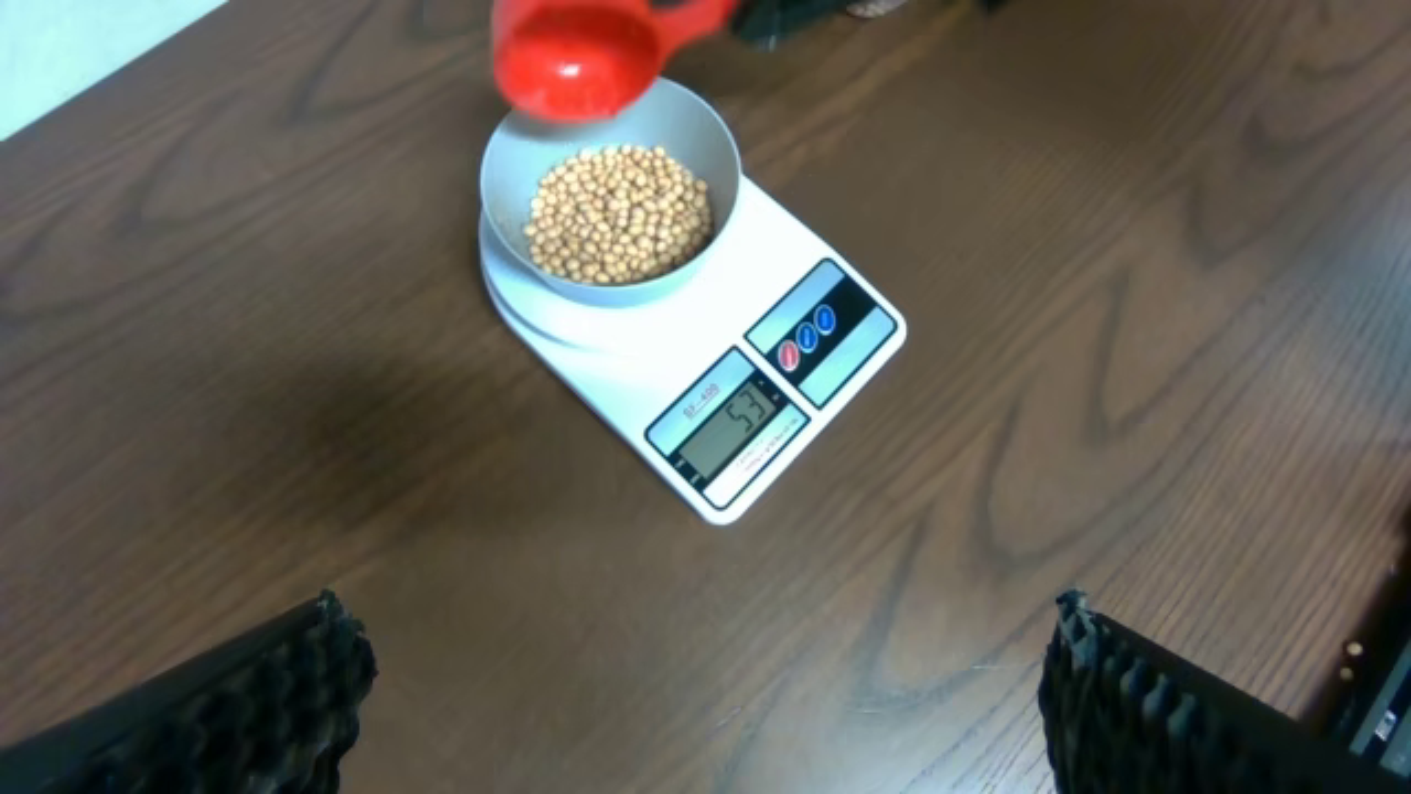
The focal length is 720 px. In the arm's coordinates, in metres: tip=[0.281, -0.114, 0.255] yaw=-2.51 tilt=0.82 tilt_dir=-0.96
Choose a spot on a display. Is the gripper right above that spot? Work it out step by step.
Display: at (746, 411)
Where the gripper would land: (694, 663)
Gap right in the picture ≈ 0.024 m
Gap up in the picture ≈ 0.120 m
Picture right, in the arm's axes = (cos(yaw), sin(yaw)) = (cos(-2.51), sin(-2.51)) = (-0.807, -0.590)
Picture up, in the arm's axes = (-sin(yaw), cos(yaw)) = (0.590, -0.807)
Move = gap right × picture right + gap up × picture up = 0.024 × (-0.807, -0.590) + 0.120 × (0.590, -0.807) = (0.051, -0.111) m
Goal = tip + move = (0.281, -0.114) + (0.051, -0.111) = (0.332, -0.225) m
Distance to move = √(0.051² + (-0.111)²) = 0.122 m
Lined up (within 0.02 m)? 0.122 ≥ 0.02, so no
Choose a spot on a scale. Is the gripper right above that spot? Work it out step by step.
Scale: at (717, 371)
Where the gripper would land: (694, 663)
Gap right in the picture ≈ 0.009 m
Gap up in the picture ≈ 0.140 m
Picture right, in the arm's axes = (cos(yaw), sin(yaw)) = (cos(-2.51), sin(-2.51)) = (-0.807, -0.590)
Picture up, in the arm's axes = (-sin(yaw), cos(yaw)) = (0.590, -0.807)
Move = gap right × picture right + gap up × picture up = 0.009 × (-0.807, -0.590) + 0.140 × (0.590, -0.807) = (0.075, -0.118) m
Goal = tip + move = (0.281, -0.114) + (0.075, -0.118) = (0.356, -0.232) m
Distance to move = √(0.075² + (-0.118)²) = 0.140 m
Lined up (within 0.02 m)? 0.140 ≥ 0.02, so no
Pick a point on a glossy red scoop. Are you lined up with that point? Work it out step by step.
Glossy red scoop: at (585, 51)
Where the gripper would land: (694, 663)
Gap right in the picture ≈ -0.046 m
Gap up in the picture ≈ 0.216 m
Picture right, in the arm's axes = (cos(yaw), sin(yaw)) = (cos(-2.51), sin(-2.51)) = (-0.807, -0.590)
Picture up, in the arm's axes = (-sin(yaw), cos(yaw)) = (0.590, -0.807)
Move = gap right × picture right + gap up × picture up = -0.046 × (-0.807, -0.590) + 0.216 × (0.590, -0.807) = (0.165, -0.147) m
Goal = tip + move = (0.281, -0.114) + (0.165, -0.147) = (0.446, -0.261) m
Distance to move = √(0.165² + (-0.147)²) = 0.221 m
Lined up (within 0.02 m)? 0.221 ≥ 0.02, so no
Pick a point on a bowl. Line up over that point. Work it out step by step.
Bowl: at (673, 122)
Where the gripper would land: (694, 663)
Gap right in the picture ≈ -0.016 m
Gap up in the picture ≈ 0.253 m
Picture right, in the arm's axes = (cos(yaw), sin(yaw)) = (cos(-2.51), sin(-2.51)) = (-0.807, -0.590)
Picture up, in the arm's axes = (-sin(yaw), cos(yaw)) = (0.590, -0.807)
Move = gap right × picture right + gap up × picture up = -0.016 × (-0.807, -0.590) + 0.253 × (0.590, -0.807) = (0.162, -0.195) m
Goal = tip + move = (0.281, -0.114) + (0.162, -0.195) = (0.443, -0.309) m
Distance to move = √(0.162² + (-0.195)²) = 0.254 m
Lined up before the move (within 0.02 m)? 0.254 ≥ 0.02, so no
